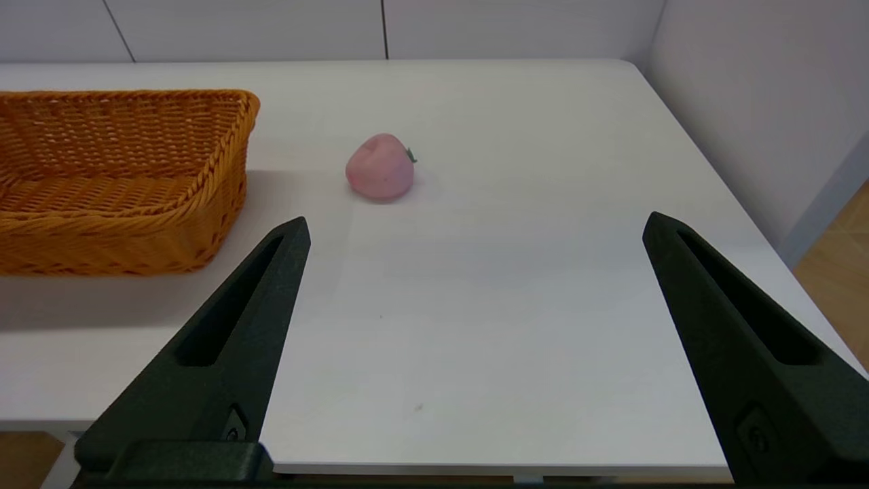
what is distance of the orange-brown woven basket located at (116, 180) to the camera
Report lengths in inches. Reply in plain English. The distance from the camera to the orange-brown woven basket located at (116, 180) is 17.6 in.
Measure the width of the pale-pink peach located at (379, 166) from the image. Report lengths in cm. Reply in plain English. The span of the pale-pink peach located at (379, 166) from edge to edge is 6.3 cm.
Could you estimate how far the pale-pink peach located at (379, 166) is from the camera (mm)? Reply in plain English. The depth of the pale-pink peach located at (379, 166) is 406 mm.
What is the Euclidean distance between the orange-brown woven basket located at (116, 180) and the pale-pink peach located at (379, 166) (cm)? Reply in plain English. The distance separating the orange-brown woven basket located at (116, 180) and the pale-pink peach located at (379, 166) is roughly 28.0 cm.
